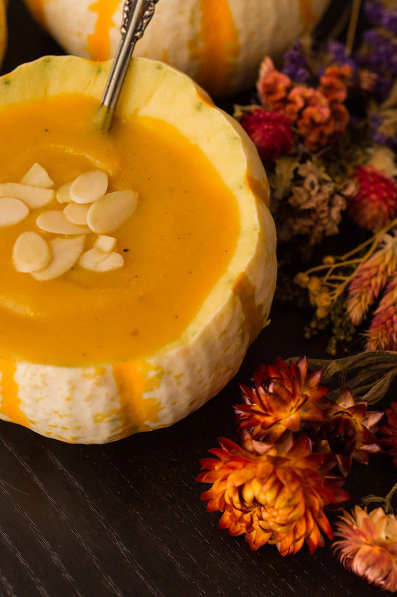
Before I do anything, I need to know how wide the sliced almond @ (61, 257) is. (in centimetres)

My estimate is 1.0 cm.

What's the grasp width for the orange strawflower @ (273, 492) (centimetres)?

Maybe 4.1 cm.

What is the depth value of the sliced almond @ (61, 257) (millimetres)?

That's 297 mm.

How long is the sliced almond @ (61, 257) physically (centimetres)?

I'd say 1.9 cm.

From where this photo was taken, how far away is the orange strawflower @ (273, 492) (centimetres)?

Roughly 26.7 cm.

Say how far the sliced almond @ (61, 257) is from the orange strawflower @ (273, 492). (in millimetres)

Best guess: 96 mm.

